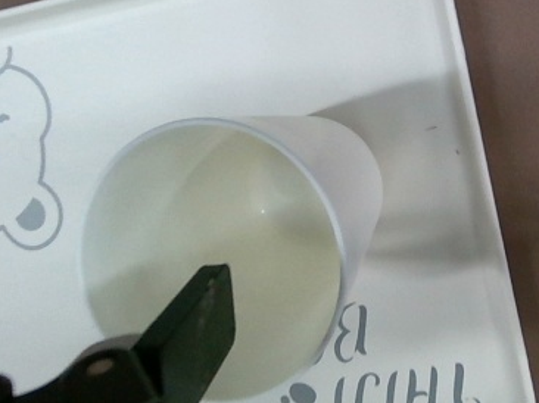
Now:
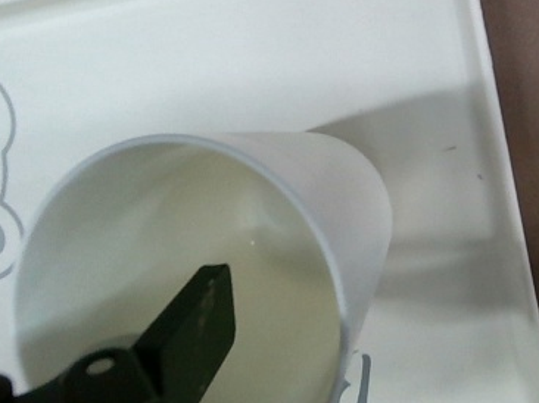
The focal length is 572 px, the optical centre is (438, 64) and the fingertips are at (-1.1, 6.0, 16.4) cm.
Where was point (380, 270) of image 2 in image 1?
[372, 229]
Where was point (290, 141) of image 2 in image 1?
[296, 123]
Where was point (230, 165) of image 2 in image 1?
[244, 145]
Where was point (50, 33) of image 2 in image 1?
[78, 33]
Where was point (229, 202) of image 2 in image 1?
[243, 176]
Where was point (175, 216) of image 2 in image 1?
[200, 190]
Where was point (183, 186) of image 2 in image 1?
[206, 162]
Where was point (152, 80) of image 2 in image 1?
[172, 72]
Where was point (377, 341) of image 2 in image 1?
[372, 294]
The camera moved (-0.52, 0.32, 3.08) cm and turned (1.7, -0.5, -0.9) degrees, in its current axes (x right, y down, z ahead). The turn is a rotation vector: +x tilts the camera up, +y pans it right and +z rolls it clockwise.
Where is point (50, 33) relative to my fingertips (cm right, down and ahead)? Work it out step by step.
Match in image 1: (78, 33)
Lens distortion: small
With the camera's turn undone = (78, 33) rotated by (-1.7, 0.5, 0.9) degrees = (86, 45)
Disparity in x = 86 - 50 = 36 px
Pixels from centre = 86 - 438 = -352 px
Depth = (focal length · move right - pixels from centre · move ahead) / disparity = (572 · (-0.52) - (-352) · 3.08) / 36 = (-297.44 - (-1084.16)) / 36 = 786.72 / 36 = 21.9 cm
Right of the camera ≈ -15.1 cm
Down from the camera ≈ -1.2 cm
Offset = (right, down, depth) - fingertips = (-15.1, -1.2, 21.9) - (-1.1, 6.0, 16.4) = (-14.0, -7.2, 5.5) cm
Between the fingers? no
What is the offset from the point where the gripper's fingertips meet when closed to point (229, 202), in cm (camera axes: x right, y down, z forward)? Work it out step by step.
Match in image 1: (243, 176)
Lens distortion: small
With the camera's turn undone = (243, 176) rotated by (-1.7, 0.5, 0.9) degrees = (245, 190)
Disparity in x = 245 - 229 = 16 px
Pixels from centre = 245 - 438 = -193 px
Depth = (focal length · move right - pixels from centre · move ahead) / disparity = (572 · (-0.52) - (-193) · 3.08) / 16 = (-297.44 - (-594.44)) / 16 = 297 / 16 = 18.6 cm
Right of the camera = (x - centre x) · depth / focal length = (229 - 438) · 18.6 / 572 = -6.8 cm
Down from the camera = (y - centre y) · depth / focal length = (202 - 64) · 18.6 / 572 = 4.5 cm
Offset = (right, down, depth) - fingertips = (-6.8, 4.5, 18.6) - (-1.1, 6.0, 16.4) = (-5.7, -1.5, 2.2) cm
Between the fingers? no
